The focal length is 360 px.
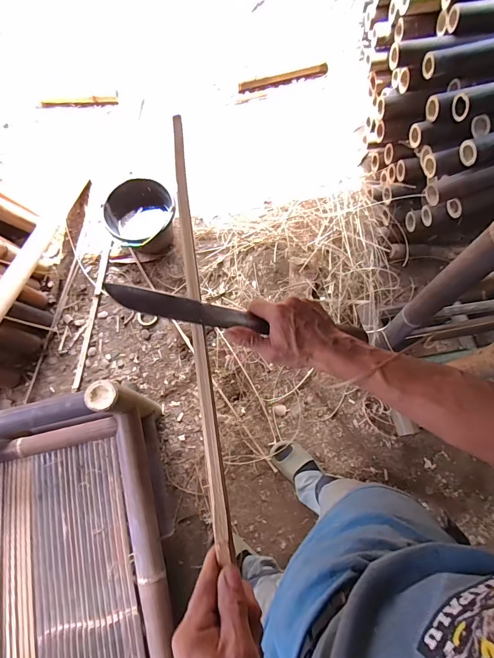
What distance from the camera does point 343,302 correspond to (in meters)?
1.402

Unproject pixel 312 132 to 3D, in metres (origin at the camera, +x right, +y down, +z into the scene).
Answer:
(0.306, -0.919, 1.680)

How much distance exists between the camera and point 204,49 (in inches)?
69.91

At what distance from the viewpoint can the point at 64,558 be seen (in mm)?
931

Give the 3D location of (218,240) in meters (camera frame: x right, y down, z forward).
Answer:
(-0.119, -0.368, 1.498)

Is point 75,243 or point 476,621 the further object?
point 75,243

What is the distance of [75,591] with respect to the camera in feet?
2.950

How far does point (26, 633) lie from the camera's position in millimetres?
870

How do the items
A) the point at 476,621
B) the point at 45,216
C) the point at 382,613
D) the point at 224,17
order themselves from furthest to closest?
the point at 224,17 > the point at 45,216 > the point at 382,613 > the point at 476,621

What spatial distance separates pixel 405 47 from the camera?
1.287 meters

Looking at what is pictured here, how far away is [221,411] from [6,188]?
1356 millimetres

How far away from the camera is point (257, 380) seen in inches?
53.66

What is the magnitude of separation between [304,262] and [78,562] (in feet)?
3.940

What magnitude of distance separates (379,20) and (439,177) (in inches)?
25.12

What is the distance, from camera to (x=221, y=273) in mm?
1479

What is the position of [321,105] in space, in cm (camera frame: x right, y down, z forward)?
(35.5, -106.9, 171.7)

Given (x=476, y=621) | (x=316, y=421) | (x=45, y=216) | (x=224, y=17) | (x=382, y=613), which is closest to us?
(x=476, y=621)

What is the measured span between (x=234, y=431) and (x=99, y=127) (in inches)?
60.25

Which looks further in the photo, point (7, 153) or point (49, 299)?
point (7, 153)

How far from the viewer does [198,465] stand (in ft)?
4.209

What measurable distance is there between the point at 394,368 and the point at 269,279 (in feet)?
3.674

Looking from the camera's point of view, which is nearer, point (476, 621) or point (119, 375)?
point (476, 621)

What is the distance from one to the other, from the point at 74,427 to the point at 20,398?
20.67 inches
